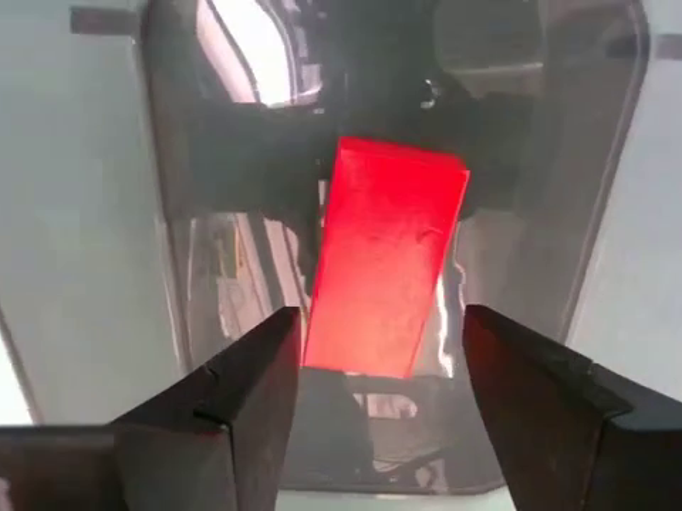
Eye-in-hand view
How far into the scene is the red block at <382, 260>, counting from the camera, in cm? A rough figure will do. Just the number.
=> 11
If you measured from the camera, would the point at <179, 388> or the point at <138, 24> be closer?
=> point at <179, 388>
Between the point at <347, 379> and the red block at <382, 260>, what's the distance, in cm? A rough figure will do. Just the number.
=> 6
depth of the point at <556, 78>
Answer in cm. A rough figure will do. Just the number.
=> 11
